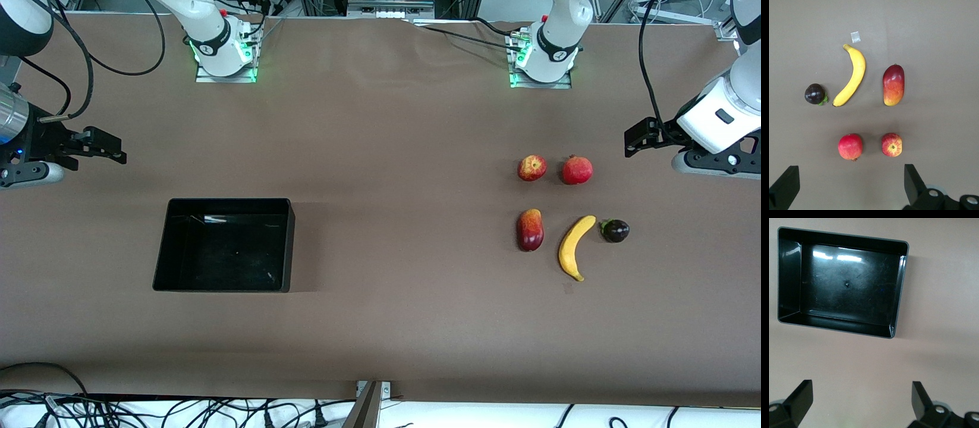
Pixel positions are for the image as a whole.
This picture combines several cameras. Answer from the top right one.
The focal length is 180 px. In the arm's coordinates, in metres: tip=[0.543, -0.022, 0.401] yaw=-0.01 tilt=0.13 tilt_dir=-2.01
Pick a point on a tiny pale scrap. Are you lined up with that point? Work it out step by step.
Tiny pale scrap: at (855, 36)
Where the gripper would land: (867, 94)
Offset right in the image ≈ -0.035 m
Offset up in the image ≈ 0.177 m
Image right, in the arm's axes = (cos(yaw), sin(yaw)) = (cos(-0.01), sin(-0.01)) = (1.000, -0.010)
Image up, in the arm's axes = (-sin(yaw), cos(yaw)) = (0.010, 1.000)
Move = offset right * image right + offset up * image up = -0.035 * (1.000, -0.010) + 0.177 * (0.010, 1.000) = (-0.033, 0.177) m
Goal = tip + move = (0.543, -0.022) + (-0.033, 0.177) = (0.510, 0.155) m
Length of the move = sqrt((-0.033)^2 + 0.177^2) = 0.180 m
Lined up (within 0.02 m)? 0.180 >= 0.02, so no
